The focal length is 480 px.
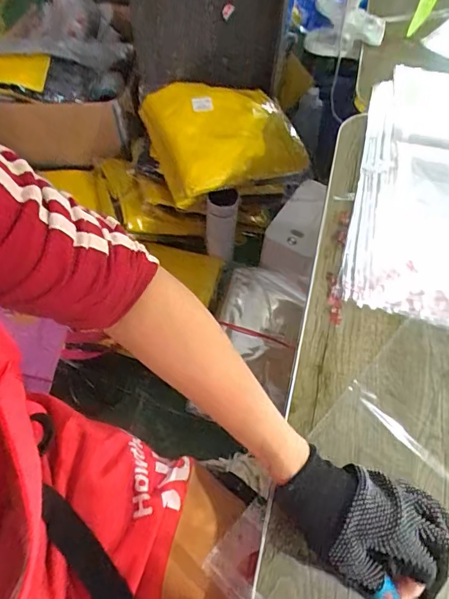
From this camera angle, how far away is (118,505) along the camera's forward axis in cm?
44.5

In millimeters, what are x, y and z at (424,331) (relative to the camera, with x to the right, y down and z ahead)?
(217, 35, 515)

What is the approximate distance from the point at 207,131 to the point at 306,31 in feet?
1.06

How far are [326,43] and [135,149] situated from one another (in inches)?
17.98

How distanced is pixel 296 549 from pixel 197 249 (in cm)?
78.1

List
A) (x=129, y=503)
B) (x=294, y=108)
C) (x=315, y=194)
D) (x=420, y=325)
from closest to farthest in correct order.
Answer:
(x=129, y=503)
(x=420, y=325)
(x=315, y=194)
(x=294, y=108)

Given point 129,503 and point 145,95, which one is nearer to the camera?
point 129,503

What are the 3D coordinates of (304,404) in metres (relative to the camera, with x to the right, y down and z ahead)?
(0.078, 0.103, 0.466)

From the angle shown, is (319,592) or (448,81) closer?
(319,592)

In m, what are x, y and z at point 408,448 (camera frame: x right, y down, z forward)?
(0.174, 0.141, 0.449)

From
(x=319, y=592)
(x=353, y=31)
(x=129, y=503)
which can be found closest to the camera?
(x=319, y=592)

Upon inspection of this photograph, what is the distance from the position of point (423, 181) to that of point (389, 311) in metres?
0.22

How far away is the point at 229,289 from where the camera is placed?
1021mm

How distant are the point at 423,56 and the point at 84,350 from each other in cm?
80.4

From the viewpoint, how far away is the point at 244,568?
15.27 inches

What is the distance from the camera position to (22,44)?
1.21 m

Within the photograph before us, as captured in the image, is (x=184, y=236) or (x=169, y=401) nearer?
(x=169, y=401)

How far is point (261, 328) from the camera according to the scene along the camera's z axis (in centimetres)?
97.3

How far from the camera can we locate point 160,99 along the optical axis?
886mm

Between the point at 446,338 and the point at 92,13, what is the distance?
119.8 centimetres

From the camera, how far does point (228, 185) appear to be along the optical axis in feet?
2.98

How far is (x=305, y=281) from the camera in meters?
1.00

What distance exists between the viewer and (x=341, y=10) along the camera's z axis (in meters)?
0.73
